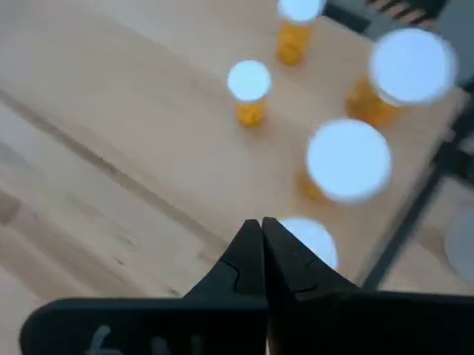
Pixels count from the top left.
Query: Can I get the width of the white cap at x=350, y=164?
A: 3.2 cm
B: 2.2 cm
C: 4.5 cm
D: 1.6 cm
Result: C: 4.5 cm
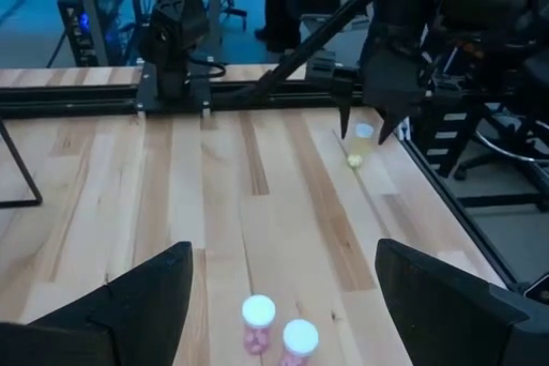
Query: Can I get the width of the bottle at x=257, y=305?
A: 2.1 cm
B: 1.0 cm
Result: A: 2.1 cm
